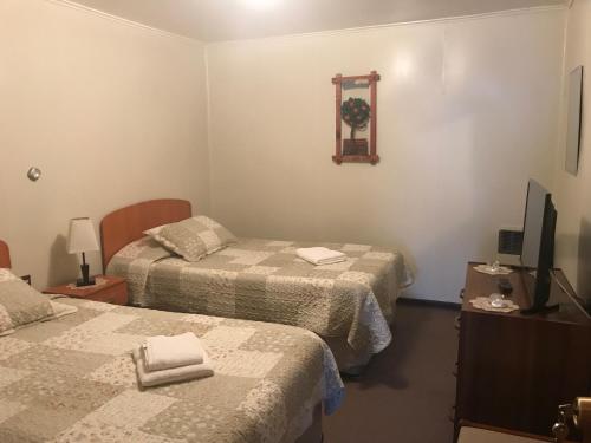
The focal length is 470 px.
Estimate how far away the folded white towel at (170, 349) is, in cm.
176.0
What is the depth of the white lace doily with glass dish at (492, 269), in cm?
274.1
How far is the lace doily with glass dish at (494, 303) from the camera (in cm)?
218.0
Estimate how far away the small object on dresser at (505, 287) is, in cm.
238.0
